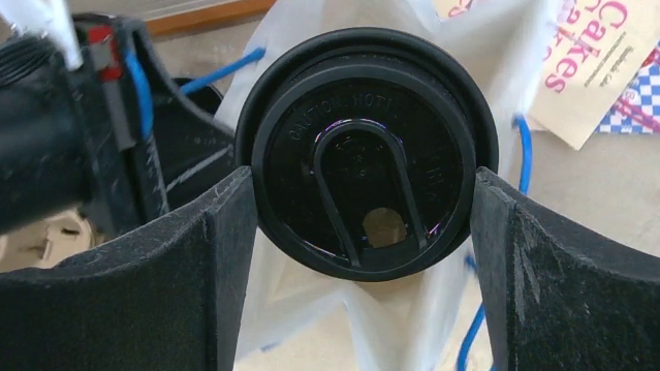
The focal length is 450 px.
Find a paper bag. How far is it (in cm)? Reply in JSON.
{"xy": [617, 22], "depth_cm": 51.8}
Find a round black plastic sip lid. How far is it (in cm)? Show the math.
Position in the image: (368, 135)
Edges: (326, 33), (413, 273)
Apparent size = sqrt((413 - 326)^2 + (273 - 33)^2) = 255 px
True size: about 8.0 cm
Depth = focal length * true size / apparent size = 450 * 8.0 / 255 = 14.1 cm
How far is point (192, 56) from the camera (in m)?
0.56
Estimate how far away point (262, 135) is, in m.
0.14
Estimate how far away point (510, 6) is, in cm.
22.4
